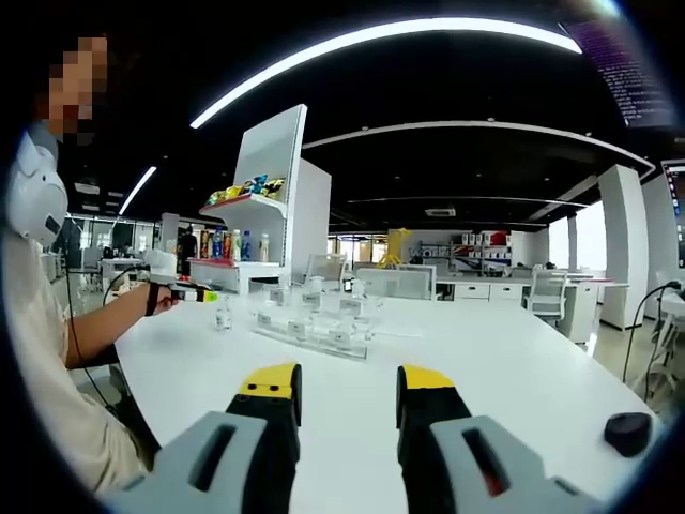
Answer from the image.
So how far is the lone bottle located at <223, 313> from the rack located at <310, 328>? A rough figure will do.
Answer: My estimate is 0.26 m.
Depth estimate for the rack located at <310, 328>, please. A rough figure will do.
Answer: Its depth is about 0.50 m.
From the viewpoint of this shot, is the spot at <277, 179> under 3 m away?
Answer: Yes
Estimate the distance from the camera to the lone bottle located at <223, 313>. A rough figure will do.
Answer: Around 0.53 m.
